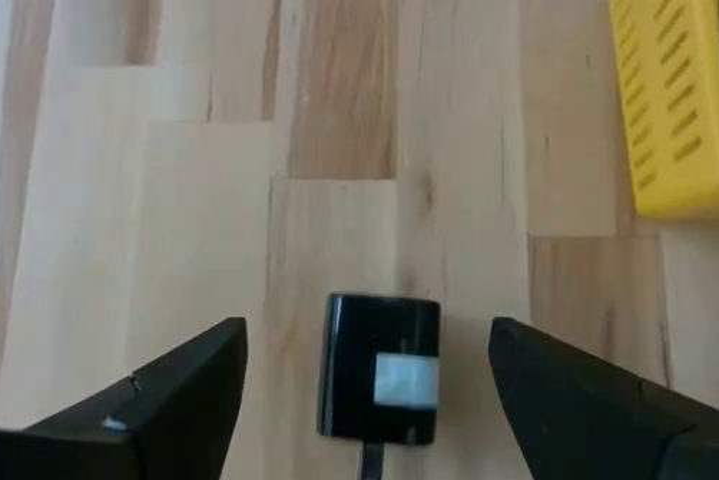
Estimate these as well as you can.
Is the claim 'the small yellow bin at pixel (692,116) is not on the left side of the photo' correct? yes
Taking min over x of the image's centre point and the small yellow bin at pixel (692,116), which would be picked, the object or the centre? the centre
